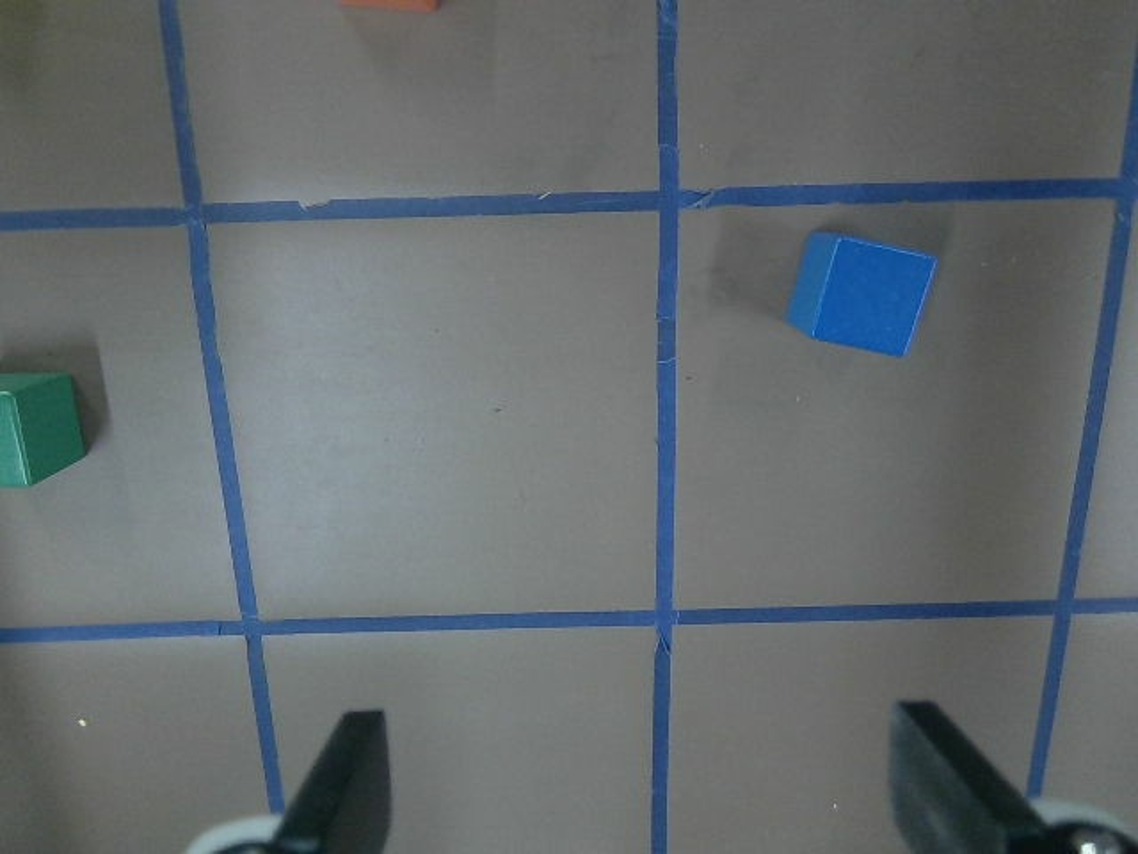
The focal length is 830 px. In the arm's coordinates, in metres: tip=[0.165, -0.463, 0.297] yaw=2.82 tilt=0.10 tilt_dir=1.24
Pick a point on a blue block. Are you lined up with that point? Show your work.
Blue block: pixel (863, 296)
Spot straight below the gripper: (595, 418)
Error right in the picture: about 0.125 m
Error up in the picture: about 0.067 m
Picture right, in the arm's axes = (cos(yaw), sin(yaw)) = (cos(2.82), sin(2.82)) = (-0.949, 0.316)
Picture up, in the arm's axes = (-sin(yaw), cos(yaw)) = (-0.316, -0.949)
Move = error right * picture right + error up * picture up = 0.125 * (-0.949, 0.316) + 0.067 * (-0.316, -0.949) = (-0.140, -0.024) m
New position = tip + move = (0.165, -0.463) + (-0.140, -0.024) = (0.025, -0.487) m
Distance to move = sqrt((-0.140)^2 + (-0.024)^2) = 0.142 m
Lined up (within 0.02 m)? 0.142 >= 0.02, so no
